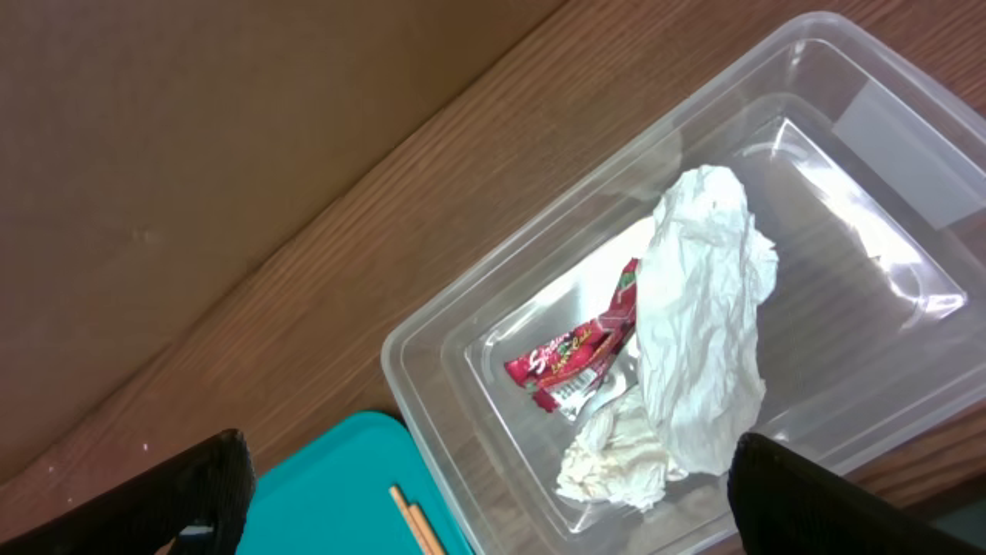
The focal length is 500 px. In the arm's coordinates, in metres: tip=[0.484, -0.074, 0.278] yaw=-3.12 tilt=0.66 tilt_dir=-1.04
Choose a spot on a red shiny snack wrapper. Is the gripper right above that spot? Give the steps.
Red shiny snack wrapper: pixel (576, 355)
Spot straight below the gripper: (631, 375)
Offset right in the image ≈ -0.031 m
Offset up in the image ≈ 0.015 m
Image right, in the arm's axes = (cos(yaw), sin(yaw)) = (cos(-3.12), sin(-3.12)) = (-1.000, -0.022)
Image up, in the arm's axes = (-sin(yaw), cos(yaw)) = (0.022, -1.000)
Move = offset right · image right + offset up · image up = -0.031 · (-1.000, -0.022) + 0.015 · (0.022, -1.000) = (0.031, -0.014) m
Target = tip + move = (0.484, -0.074) + (0.031, -0.014) = (0.515, -0.088) m
Length of the move = √(0.031² + (-0.014)²) = 0.034 m
Lined up (within 0.02 m)? 0.034 ≥ 0.02, so no
